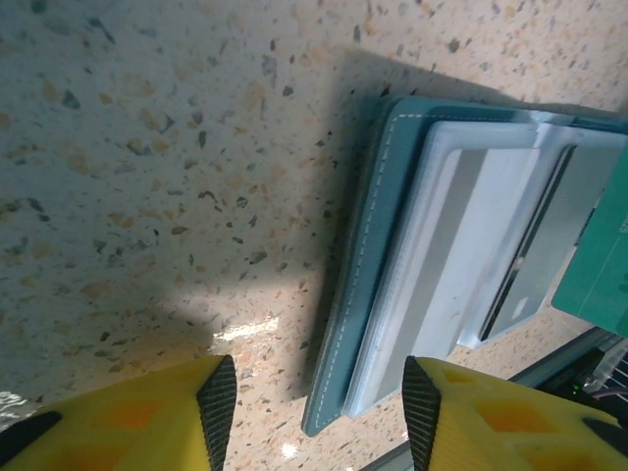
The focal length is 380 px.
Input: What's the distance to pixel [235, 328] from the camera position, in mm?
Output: 97
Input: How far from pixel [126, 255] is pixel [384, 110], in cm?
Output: 6.2
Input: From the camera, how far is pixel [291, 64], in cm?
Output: 7.2
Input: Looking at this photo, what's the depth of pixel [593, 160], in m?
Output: 0.147
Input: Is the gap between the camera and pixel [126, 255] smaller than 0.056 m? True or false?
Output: false
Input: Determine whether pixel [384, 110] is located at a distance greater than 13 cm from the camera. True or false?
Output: false
